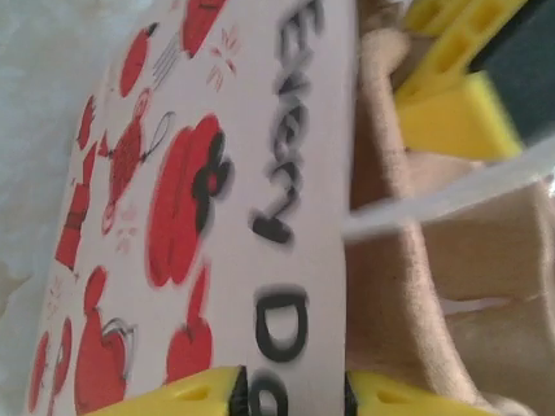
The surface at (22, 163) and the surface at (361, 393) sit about 12.3 inches from each other.
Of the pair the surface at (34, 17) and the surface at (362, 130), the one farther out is the surface at (34, 17).
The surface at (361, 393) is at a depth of 3.1 inches.
